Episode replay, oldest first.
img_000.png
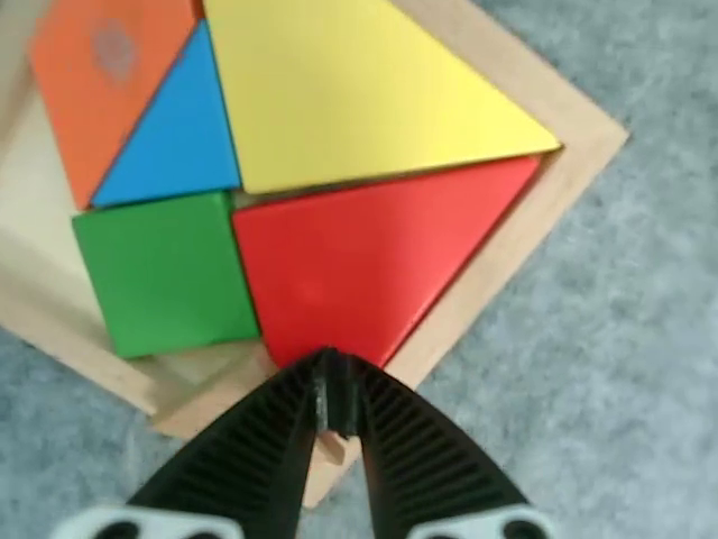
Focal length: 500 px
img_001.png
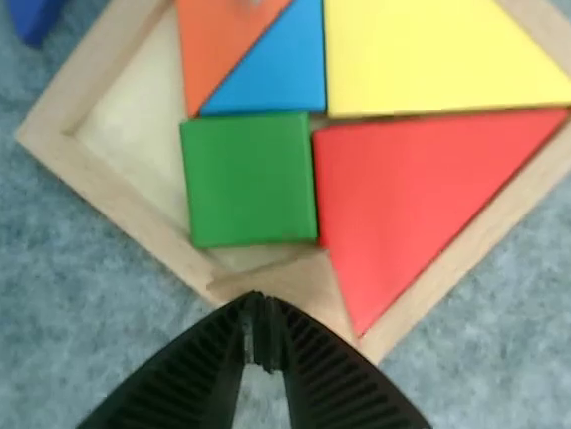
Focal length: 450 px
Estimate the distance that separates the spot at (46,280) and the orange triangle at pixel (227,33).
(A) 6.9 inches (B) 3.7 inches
B
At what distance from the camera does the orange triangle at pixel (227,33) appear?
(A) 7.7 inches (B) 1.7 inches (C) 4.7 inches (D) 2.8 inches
C
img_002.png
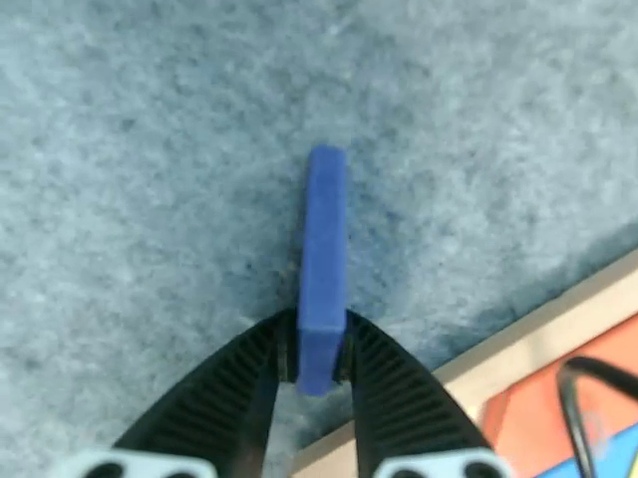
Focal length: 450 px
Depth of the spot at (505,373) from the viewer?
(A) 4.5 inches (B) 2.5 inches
A
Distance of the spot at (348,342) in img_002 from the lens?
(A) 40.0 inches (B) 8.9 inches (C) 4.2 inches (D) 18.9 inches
C
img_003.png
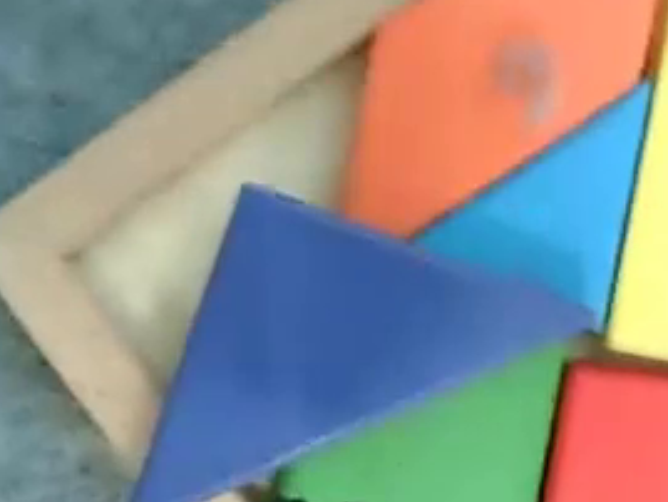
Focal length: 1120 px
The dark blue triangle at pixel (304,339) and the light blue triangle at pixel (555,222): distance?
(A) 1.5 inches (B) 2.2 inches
A
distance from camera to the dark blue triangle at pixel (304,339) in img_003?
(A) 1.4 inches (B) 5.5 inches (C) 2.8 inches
B
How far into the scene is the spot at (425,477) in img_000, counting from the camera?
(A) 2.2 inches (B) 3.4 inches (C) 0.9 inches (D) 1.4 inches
B
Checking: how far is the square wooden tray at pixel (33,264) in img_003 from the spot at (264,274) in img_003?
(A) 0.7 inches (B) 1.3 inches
B
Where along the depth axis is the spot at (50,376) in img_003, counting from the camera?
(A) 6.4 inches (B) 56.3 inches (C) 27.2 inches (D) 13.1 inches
A
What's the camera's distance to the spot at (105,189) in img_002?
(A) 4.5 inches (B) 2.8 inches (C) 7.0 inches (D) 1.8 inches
A
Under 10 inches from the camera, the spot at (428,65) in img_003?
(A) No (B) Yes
B
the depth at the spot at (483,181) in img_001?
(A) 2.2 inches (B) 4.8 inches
B
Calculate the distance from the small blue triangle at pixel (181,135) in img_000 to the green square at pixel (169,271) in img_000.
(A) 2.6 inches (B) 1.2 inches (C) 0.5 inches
B
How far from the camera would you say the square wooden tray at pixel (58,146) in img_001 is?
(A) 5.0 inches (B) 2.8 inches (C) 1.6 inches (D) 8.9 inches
A
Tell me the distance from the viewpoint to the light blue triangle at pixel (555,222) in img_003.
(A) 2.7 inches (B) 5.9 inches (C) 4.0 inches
B
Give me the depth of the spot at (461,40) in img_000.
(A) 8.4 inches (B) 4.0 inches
B
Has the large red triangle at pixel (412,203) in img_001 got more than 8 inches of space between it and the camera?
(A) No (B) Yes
A
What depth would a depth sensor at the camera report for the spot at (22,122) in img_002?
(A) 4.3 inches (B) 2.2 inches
A
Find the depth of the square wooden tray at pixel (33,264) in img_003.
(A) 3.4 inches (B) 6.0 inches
B
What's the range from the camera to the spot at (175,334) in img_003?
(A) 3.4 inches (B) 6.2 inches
B
